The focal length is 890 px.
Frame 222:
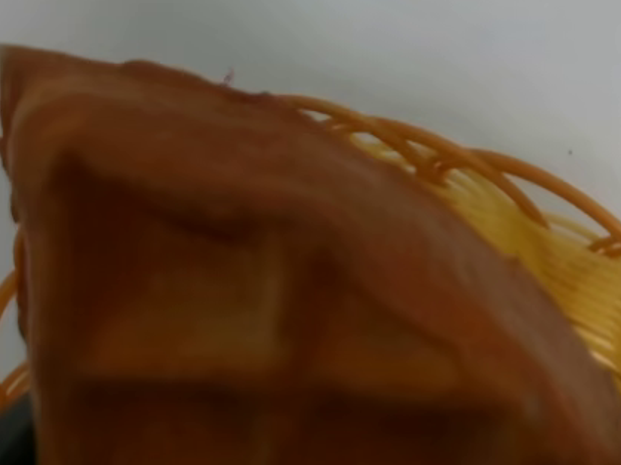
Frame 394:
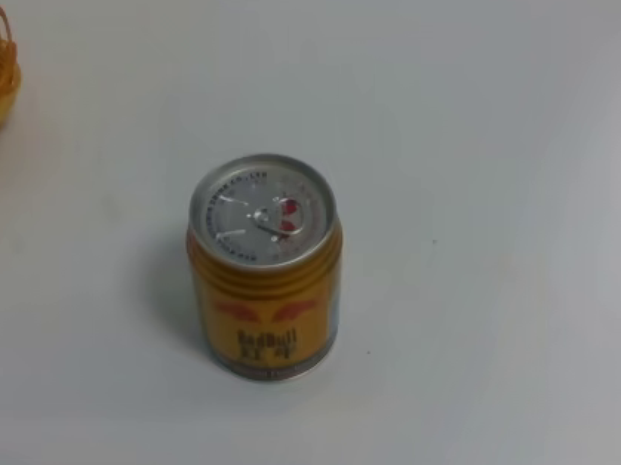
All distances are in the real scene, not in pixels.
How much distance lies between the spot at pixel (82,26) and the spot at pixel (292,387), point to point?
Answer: 28.1 centimetres or so.
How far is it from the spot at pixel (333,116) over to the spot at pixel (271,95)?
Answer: Best guess: 3.9 centimetres.
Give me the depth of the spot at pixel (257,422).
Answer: Its depth is about 39.1 centimetres.
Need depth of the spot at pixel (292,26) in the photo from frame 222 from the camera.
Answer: 23.2 centimetres from the camera.
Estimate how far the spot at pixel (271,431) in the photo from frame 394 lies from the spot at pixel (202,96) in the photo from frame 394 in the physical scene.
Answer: Somewhere around 21.6 centimetres.
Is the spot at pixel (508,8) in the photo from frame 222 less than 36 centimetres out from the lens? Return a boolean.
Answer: true
